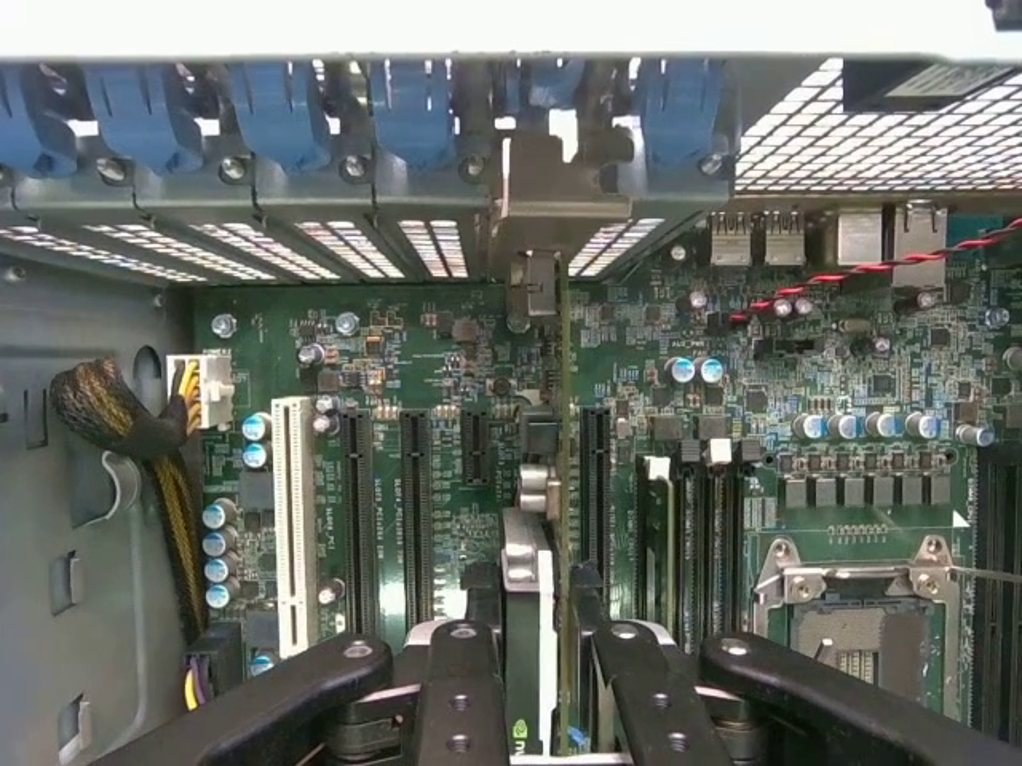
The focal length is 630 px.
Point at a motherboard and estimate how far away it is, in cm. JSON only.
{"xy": [775, 454], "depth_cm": 22.1}
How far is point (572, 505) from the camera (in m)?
0.22
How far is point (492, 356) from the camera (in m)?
0.22
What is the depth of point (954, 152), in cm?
14.7
